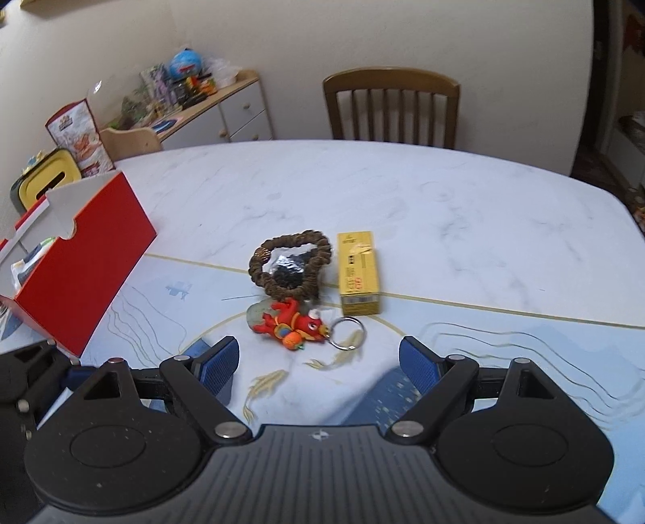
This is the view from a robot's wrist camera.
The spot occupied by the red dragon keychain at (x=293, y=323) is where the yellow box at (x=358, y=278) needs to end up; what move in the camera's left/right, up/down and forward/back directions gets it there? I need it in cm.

left 5 cm, down 3 cm and back 1 cm

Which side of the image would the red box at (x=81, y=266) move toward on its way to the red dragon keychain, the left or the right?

right

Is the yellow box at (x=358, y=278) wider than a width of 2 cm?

yes

